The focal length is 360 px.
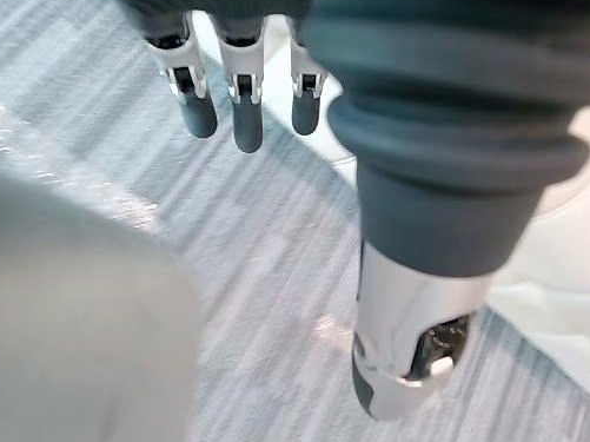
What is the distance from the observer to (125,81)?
558mm

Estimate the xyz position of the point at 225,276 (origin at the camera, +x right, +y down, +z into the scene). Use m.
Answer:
(-0.119, 0.094, 0.606)

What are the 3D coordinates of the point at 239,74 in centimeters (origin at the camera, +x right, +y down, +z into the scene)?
(-2.3, -6.2, 15.0)

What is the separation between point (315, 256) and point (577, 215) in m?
0.407

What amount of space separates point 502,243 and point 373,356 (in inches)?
1.24

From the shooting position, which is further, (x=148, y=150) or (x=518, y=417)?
(x=518, y=417)

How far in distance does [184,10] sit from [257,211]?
0.577 meters

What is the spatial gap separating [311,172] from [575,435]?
118.9 centimetres

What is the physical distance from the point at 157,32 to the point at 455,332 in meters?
0.112

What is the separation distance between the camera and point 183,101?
0.502ft

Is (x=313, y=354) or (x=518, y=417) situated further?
(x=518, y=417)

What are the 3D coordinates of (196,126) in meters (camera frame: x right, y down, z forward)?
(-0.049, -0.047, 0.177)

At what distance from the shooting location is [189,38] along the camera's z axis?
0.408 ft

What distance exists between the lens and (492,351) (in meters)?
0.930

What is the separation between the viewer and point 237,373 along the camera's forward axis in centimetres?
60.3

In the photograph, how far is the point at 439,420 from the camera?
0.828m

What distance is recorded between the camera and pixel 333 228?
0.722 metres

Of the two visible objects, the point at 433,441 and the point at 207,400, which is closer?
the point at 207,400

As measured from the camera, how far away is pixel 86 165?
0.517 meters

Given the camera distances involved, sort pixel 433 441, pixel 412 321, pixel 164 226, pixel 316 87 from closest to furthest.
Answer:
pixel 412 321 < pixel 316 87 < pixel 164 226 < pixel 433 441

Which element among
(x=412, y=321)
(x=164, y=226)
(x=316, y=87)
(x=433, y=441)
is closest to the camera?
(x=412, y=321)

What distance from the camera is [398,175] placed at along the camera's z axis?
53 millimetres

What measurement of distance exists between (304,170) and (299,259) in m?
0.175
